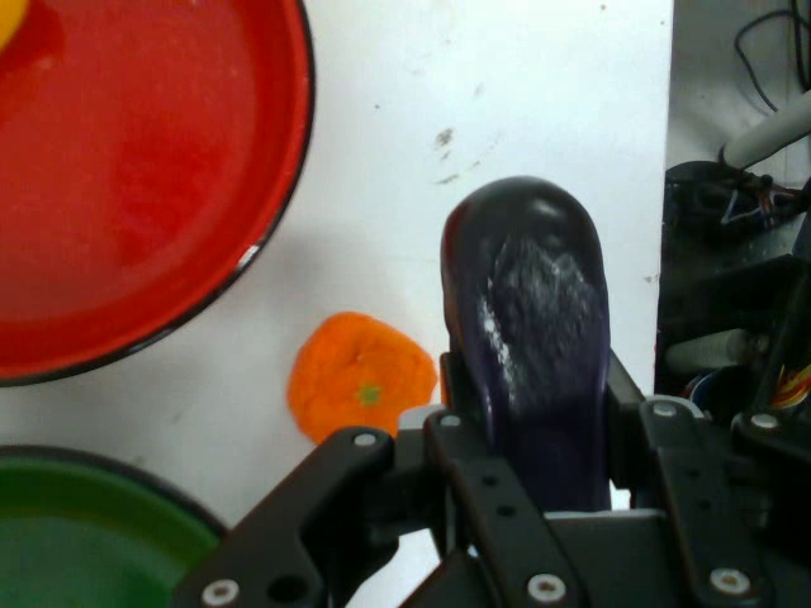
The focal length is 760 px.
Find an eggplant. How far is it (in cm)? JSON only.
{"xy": [525, 291], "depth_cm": 16.9}
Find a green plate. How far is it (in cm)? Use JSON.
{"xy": [99, 535], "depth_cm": 29.7}
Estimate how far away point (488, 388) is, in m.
0.167
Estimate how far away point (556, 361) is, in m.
0.168
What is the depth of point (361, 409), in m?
0.283
